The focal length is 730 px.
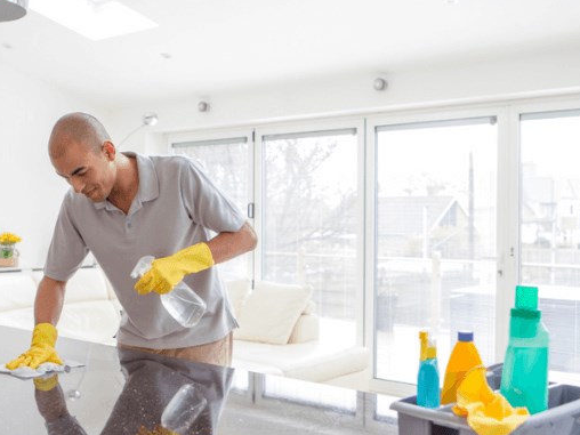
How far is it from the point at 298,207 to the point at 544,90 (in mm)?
2184

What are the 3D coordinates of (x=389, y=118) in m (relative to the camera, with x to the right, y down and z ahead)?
(0.73, -0.73, 5.42)

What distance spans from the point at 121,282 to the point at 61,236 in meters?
0.25

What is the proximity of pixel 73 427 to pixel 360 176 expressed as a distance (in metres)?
4.51

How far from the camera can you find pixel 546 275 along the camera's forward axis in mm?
4818

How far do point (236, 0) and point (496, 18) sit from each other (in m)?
1.50

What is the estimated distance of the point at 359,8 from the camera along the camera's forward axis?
4.29 m

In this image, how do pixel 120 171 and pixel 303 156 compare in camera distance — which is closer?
pixel 120 171

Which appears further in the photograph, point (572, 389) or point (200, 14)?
point (200, 14)

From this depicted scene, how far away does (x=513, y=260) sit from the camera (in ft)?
16.0

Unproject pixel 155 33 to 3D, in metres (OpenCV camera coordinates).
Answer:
(-0.93, -1.28, 5.08)

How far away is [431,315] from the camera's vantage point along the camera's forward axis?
536 cm

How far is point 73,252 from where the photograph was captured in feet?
7.13

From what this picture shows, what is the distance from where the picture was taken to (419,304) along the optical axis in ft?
17.7

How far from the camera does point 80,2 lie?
5.27 m

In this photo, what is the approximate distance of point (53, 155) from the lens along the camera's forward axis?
192cm

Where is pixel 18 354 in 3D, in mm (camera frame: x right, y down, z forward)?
(-752, 380, 1998)

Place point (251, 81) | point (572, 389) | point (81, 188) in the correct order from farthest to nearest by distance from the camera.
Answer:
point (251, 81) > point (81, 188) > point (572, 389)

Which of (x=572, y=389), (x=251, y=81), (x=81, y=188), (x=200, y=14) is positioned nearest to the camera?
(x=572, y=389)

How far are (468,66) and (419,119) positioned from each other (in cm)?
62

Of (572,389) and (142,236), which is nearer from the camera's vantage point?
(572,389)

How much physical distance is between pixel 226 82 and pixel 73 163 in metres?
4.02

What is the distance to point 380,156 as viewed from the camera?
18.2 feet
